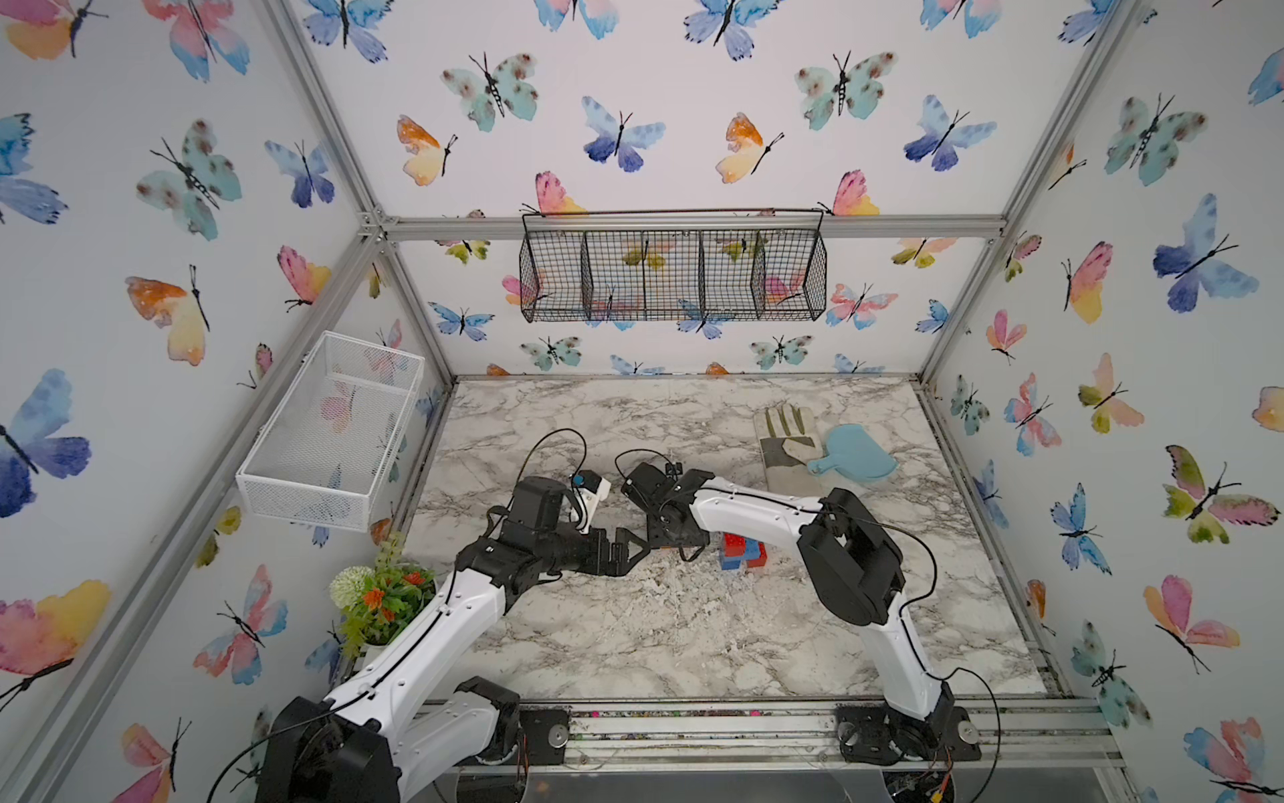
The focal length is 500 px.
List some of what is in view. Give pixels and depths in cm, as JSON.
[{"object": "grey white work glove", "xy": [797, 427], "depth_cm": 112.3}, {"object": "potted artificial flower plant", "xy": [376, 602], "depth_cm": 69.1}, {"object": "aluminium front rail", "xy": [736, 733], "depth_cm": 76.4}]
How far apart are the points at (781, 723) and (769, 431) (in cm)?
56.3
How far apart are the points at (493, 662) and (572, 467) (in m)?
0.396
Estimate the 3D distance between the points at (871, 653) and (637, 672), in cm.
37.5
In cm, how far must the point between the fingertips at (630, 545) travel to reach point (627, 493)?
8.5
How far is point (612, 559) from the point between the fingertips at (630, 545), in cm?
9.6
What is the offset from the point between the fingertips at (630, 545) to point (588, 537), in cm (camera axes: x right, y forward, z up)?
-5.5, -8.3, 3.2
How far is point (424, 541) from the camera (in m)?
0.966
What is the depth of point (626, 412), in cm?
116.3
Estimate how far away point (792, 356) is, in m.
1.236
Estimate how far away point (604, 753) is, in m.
0.741
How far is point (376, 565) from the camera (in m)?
0.776
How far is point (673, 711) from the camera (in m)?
0.785
